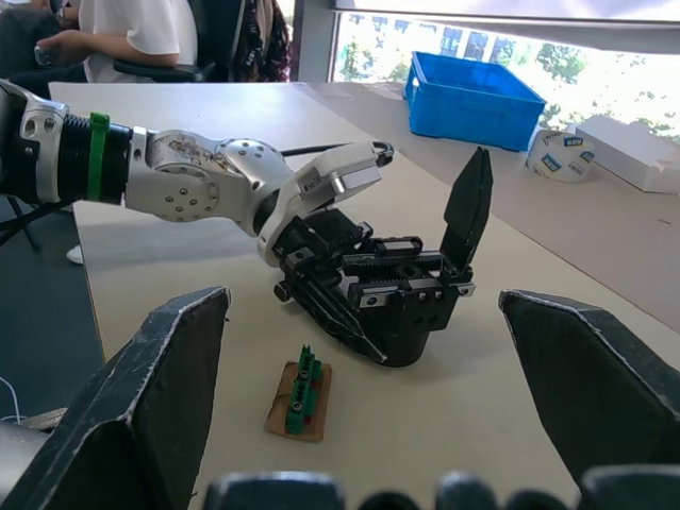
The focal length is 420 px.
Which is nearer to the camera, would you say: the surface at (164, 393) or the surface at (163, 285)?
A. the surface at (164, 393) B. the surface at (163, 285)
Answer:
A
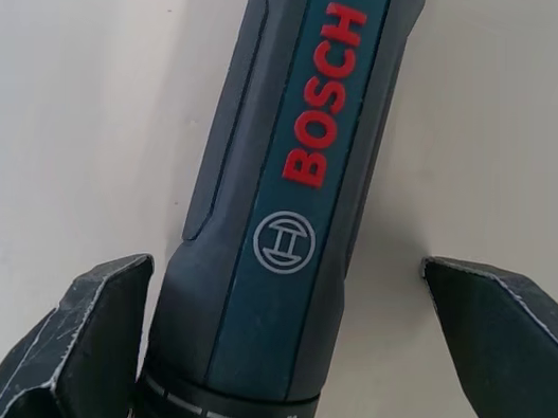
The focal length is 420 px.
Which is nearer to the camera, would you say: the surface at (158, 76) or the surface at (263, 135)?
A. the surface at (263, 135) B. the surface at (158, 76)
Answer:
A
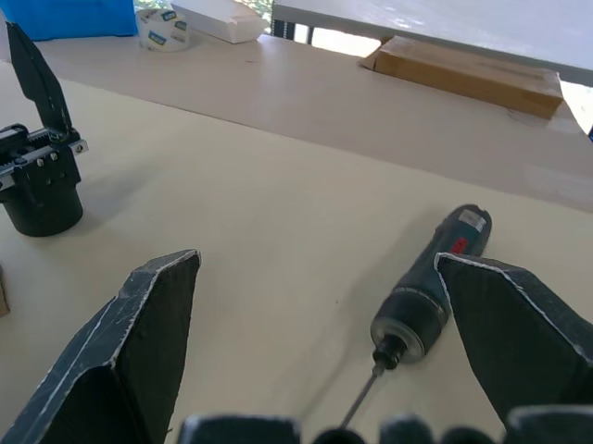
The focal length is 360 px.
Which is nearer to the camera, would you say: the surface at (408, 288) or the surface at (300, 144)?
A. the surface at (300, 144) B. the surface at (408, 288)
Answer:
B
